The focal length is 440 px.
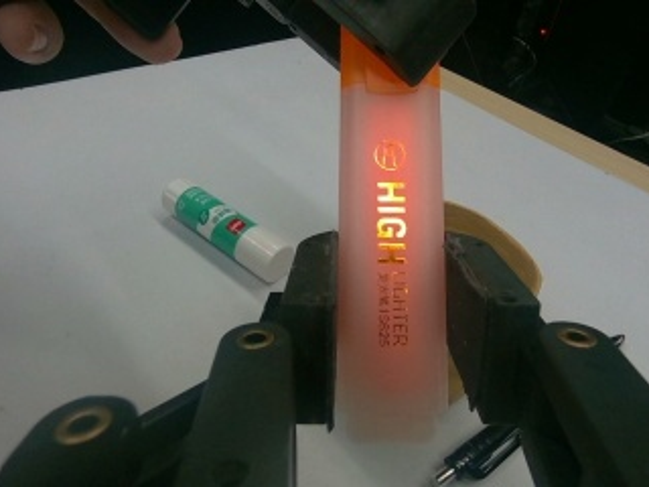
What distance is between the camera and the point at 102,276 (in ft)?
0.864

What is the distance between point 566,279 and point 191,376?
24.1cm

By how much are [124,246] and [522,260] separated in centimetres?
23.1

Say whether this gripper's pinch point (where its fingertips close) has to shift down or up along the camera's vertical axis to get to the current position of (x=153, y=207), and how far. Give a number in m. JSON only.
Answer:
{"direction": "up", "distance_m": 0.031}

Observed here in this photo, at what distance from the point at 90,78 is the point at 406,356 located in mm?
470

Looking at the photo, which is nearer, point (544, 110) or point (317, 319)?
point (317, 319)

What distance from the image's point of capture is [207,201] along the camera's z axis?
0.281 meters

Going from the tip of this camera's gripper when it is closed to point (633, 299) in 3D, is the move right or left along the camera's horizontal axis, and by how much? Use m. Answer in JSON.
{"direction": "right", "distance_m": 0.187}

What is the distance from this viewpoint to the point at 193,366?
225 mm

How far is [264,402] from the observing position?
2.23 inches

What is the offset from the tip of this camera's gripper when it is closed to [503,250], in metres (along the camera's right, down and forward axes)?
(0.066, -0.003, 0.085)

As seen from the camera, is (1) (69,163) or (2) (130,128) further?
(2) (130,128)

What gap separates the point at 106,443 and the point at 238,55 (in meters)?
0.521

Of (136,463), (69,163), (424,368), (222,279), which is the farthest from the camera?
(69,163)

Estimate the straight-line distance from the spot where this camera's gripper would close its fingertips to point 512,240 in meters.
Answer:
0.108

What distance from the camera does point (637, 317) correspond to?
26.5cm

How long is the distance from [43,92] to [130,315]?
0.946 ft

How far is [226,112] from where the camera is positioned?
416mm

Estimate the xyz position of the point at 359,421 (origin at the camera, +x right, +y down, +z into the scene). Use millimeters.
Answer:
(7, 35, 88)

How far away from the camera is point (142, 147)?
0.364 metres

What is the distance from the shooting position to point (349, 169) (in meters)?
0.089

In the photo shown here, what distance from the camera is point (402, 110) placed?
8.8 cm

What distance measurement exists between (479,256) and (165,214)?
0.857 ft

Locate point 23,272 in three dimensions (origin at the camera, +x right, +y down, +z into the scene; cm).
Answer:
(-17.2, 1.7, 26.3)

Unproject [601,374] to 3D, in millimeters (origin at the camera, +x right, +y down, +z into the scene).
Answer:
(38, 18, 58)

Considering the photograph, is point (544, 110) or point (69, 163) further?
point (544, 110)

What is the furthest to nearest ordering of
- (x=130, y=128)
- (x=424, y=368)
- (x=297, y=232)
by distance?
1. (x=130, y=128)
2. (x=297, y=232)
3. (x=424, y=368)
